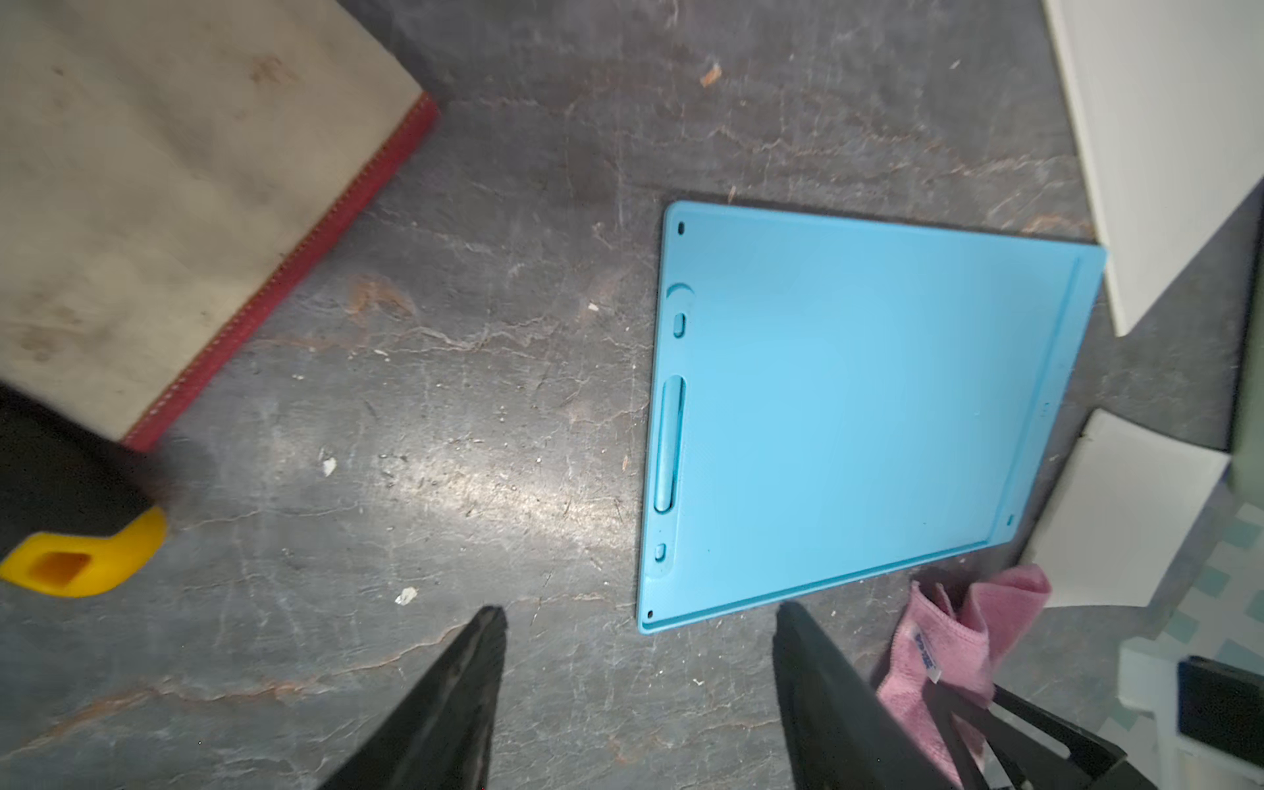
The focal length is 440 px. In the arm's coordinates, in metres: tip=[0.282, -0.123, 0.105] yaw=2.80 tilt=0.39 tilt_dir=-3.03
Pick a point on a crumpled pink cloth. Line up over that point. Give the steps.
Crumpled pink cloth: at (959, 643)
Where the gripper would land: (553, 448)
Gap right in the picture ≈ 0.239 m
Gap up in the picture ≈ -0.150 m
Picture right, in the arm's axes = (cos(yaw), sin(yaw)) = (cos(2.80), sin(2.80)) = (-0.942, 0.335)
Picture up, in the arm's axes = (-sin(yaw), cos(yaw)) = (-0.335, -0.942)
Move = gap right * picture right + gap up * picture up = 0.239 * (-0.942, 0.335) + (-0.150) * (-0.335, -0.942) = (-0.175, 0.221) m
Goal = tip + move = (0.282, -0.123) + (-0.175, 0.221) = (0.107, 0.098) m
Distance to move = sqrt((-0.175)^2 + 0.221^2) = 0.282 m
Lined up to begin with (within 0.02 m)? 0.282 >= 0.02, so no
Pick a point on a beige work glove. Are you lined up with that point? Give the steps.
Beige work glove: at (172, 172)
Where the gripper would land: (553, 448)
Gap right in the picture ≈ -0.096 m
Gap up in the picture ≈ 0.092 m
Picture right, in the arm's axes = (cos(yaw), sin(yaw)) = (cos(2.80), sin(2.80)) = (-0.942, 0.335)
Picture up, in the arm's axes = (-sin(yaw), cos(yaw)) = (-0.335, -0.942)
Move = gap right * picture right + gap up * picture up = -0.096 * (-0.942, 0.335) + 0.092 * (-0.335, -0.942) = (0.060, -0.119) m
Goal = tip + move = (0.282, -0.123) + (0.060, -0.119) = (0.342, -0.242) m
Distance to move = sqrt(0.060^2 + (-0.119)^2) = 0.133 m
Lined up (within 0.02 m)? 0.133 >= 0.02, so no
